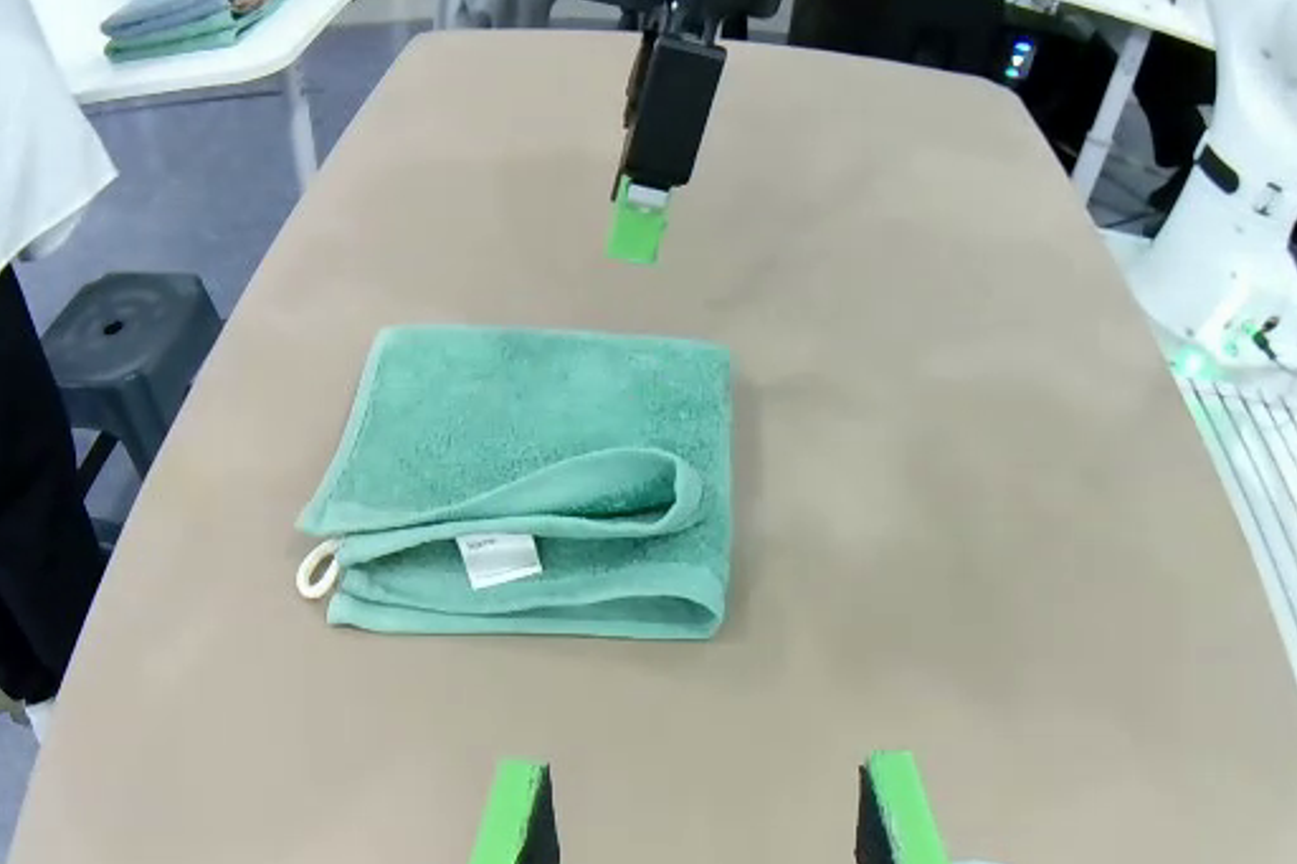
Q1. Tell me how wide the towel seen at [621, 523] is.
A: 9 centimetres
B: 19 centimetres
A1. B

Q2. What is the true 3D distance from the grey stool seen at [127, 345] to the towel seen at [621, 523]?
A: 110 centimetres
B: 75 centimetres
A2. A

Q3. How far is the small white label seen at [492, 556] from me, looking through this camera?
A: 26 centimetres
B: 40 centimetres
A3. B

